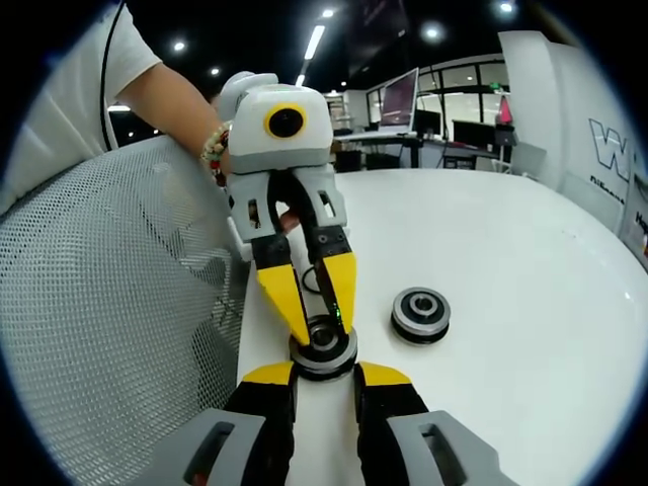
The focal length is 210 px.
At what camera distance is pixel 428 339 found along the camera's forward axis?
0.121 meters

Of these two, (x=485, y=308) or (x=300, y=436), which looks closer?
(x=300, y=436)

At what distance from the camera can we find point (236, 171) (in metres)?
0.134

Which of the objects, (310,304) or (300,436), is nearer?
(300,436)

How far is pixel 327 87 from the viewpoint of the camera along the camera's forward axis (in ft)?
14.060

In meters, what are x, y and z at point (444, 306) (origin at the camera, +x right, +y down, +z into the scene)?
(0.081, 0.033, 0.128)

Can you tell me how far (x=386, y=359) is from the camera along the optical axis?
0.401 feet

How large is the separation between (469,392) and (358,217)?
0.852ft

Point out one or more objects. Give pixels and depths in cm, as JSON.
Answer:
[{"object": "wheel", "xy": [325, 349], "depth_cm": 11.4}]

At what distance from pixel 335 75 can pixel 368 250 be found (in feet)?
17.885

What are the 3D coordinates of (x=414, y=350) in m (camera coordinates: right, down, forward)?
(0.058, 0.061, 0.124)

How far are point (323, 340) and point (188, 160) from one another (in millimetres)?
263

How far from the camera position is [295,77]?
3.490 m

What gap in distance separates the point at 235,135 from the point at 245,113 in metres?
0.015

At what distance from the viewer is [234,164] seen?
12.6cm

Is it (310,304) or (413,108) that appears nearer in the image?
(310,304)

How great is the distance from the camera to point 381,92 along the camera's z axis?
4.118 m

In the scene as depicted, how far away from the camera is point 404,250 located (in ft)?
0.729
